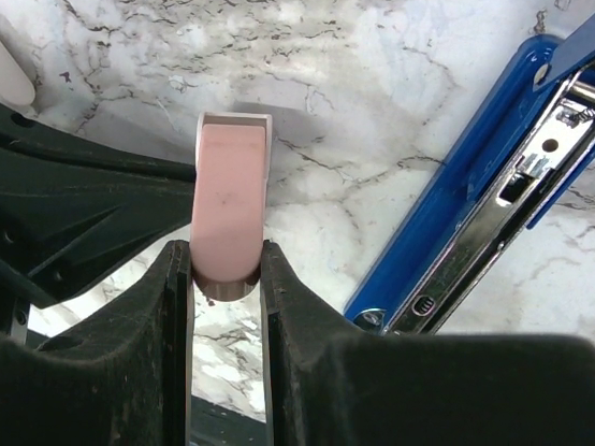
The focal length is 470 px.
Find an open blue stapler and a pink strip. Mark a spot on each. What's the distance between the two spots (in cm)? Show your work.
Open blue stapler: at (475, 200), depth ≈ 14.4 cm
Pink strip: at (230, 200), depth ≈ 14.4 cm
Gap in the image plane ≈ 7.6 cm
Depth gap = 14.4 - 14.4 = 0.0 cm
Straight-line distance = sqrt(gap in the image plane^2 + depth gap^2) = sqrt(7.6^2 + 0.0^2) = 7.6 cm
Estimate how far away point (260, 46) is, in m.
0.178
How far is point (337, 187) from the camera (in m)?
0.193
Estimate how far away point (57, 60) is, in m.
0.221
